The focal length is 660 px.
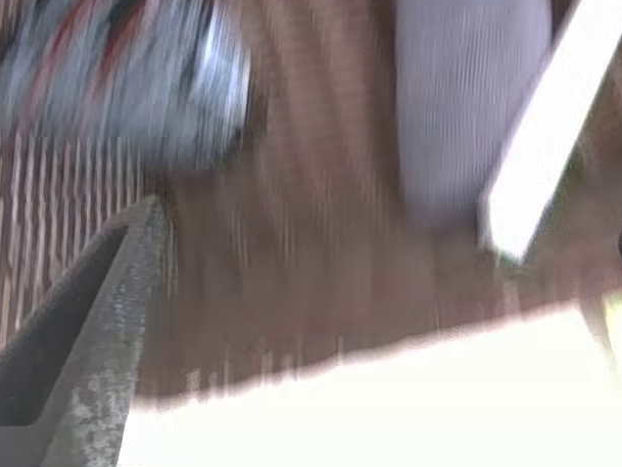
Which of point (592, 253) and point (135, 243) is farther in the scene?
point (592, 253)

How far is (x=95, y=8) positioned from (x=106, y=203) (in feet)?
0.326

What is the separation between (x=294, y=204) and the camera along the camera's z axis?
0.291 m

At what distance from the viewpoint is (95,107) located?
21.6 centimetres

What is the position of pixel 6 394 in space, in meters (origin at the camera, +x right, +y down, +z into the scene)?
(-0.037, 0.019, 0.080)

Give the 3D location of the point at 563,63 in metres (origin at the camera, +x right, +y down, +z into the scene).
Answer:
(0.101, -0.067, 0.259)

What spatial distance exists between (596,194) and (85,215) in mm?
198

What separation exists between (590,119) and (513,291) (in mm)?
118

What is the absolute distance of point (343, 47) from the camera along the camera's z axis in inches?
11.45

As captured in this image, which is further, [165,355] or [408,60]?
[408,60]

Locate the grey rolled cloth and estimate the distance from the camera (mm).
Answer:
(470, 49), 260 mm

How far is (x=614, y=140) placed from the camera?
26.2cm

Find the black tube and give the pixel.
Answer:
(115, 79)

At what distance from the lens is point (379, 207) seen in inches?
11.10

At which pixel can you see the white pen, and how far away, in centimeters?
[570, 79], 25.8 centimeters

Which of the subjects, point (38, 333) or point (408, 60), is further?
point (408, 60)

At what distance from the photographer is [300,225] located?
290mm

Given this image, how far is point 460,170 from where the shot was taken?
25.8 cm

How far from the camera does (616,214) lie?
0.217 m

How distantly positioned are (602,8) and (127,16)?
7.27 inches
